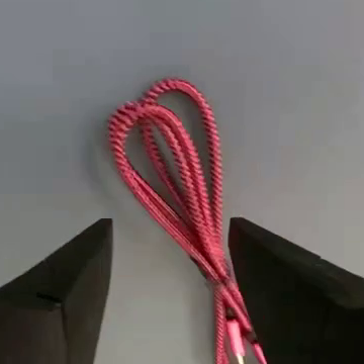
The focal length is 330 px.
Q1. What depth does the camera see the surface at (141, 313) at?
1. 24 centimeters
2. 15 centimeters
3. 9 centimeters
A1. 2

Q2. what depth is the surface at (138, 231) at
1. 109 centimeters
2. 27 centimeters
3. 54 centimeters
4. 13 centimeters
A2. 4

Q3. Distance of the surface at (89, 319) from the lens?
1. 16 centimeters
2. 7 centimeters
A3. 2

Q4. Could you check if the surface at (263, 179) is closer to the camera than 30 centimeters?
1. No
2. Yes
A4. 2

